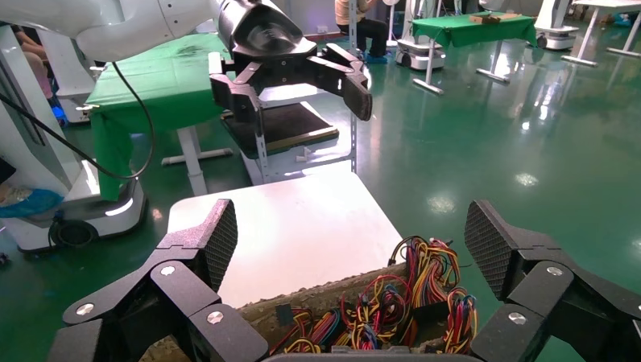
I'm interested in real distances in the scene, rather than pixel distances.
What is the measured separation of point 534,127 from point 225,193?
2.79m

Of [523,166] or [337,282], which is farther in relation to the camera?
[523,166]

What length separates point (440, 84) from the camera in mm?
3930

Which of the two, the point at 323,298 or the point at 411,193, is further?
the point at 411,193

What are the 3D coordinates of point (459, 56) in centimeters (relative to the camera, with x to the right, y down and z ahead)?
(197.0, -176.4, 495.2)

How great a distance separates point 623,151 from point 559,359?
6.720 feet

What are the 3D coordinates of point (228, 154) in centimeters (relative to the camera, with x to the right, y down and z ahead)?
(-68.9, -19.6, 265.2)

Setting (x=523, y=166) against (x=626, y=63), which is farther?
(x=626, y=63)

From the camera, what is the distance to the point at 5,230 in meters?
1.92

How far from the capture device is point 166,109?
1.33m

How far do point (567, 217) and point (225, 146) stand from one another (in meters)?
2.31

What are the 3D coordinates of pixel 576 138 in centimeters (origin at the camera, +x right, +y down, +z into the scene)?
(201.4, -33.3, 269.9)

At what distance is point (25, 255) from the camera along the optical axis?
5.746 feet

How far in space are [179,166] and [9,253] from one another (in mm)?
1033

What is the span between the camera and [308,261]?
0.86 m

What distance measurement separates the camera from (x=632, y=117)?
303.4cm

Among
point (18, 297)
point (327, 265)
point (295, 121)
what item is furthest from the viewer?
point (295, 121)

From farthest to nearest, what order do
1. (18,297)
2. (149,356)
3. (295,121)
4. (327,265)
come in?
(295,121) → (18,297) → (327,265) → (149,356)

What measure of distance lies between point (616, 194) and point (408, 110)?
5.613ft

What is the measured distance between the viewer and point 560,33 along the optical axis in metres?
4.98

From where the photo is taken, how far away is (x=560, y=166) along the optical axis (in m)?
2.35

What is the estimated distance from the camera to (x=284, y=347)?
1.327 feet

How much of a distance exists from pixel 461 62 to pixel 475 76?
64.3cm
